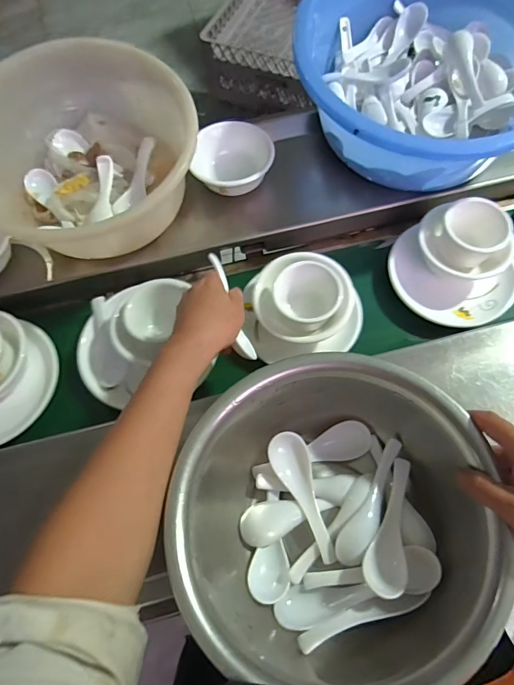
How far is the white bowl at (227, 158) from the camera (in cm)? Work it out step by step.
Edge pixels: (192, 158), (274, 158)
Real size ≈ 10.7 cm
Apparent size = 274 - 192 = 82 px
Focal length ≈ 410 px
Depth = focal length · real size / apparent size = 410 · 10.7 / 82 = 53.5 cm
